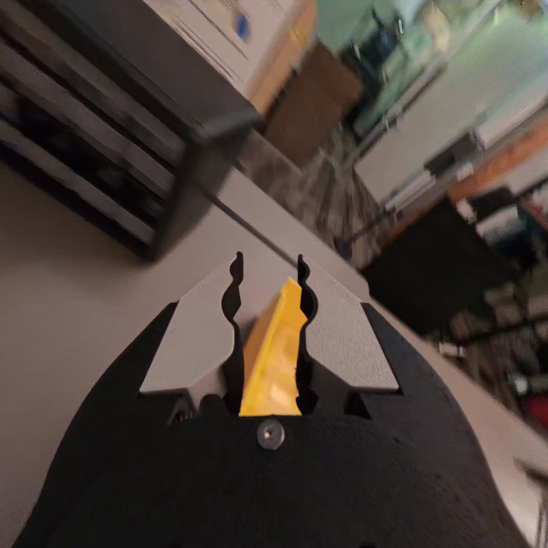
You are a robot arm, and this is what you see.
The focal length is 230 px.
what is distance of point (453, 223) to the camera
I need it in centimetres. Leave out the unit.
74
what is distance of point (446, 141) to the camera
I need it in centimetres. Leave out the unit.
322
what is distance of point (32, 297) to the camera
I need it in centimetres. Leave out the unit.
24
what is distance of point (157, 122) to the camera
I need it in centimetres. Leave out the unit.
20
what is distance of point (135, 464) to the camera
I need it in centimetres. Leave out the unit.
5
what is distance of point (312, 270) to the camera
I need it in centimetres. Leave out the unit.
11
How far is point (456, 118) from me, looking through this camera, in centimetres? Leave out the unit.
312
